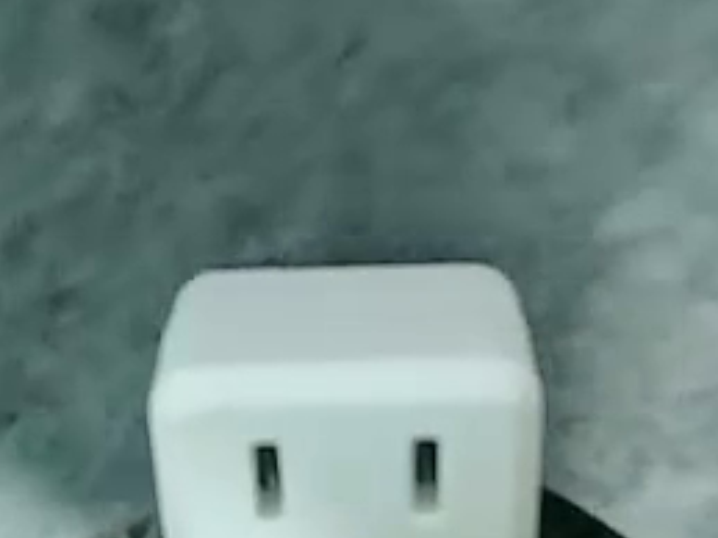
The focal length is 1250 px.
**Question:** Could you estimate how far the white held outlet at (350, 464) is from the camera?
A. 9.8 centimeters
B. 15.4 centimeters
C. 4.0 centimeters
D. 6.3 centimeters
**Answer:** A

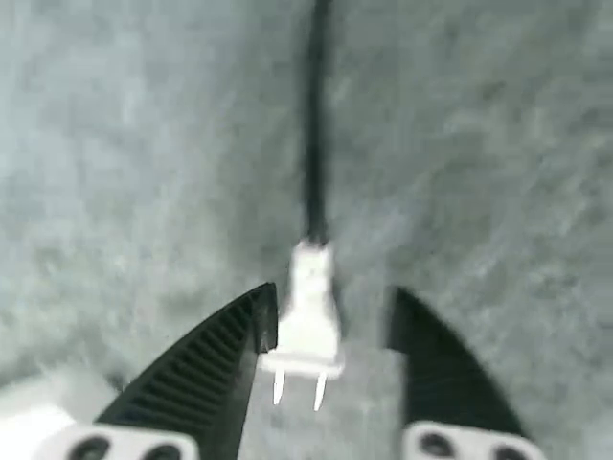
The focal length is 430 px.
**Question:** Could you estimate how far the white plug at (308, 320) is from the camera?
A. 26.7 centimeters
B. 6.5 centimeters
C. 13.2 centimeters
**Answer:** C

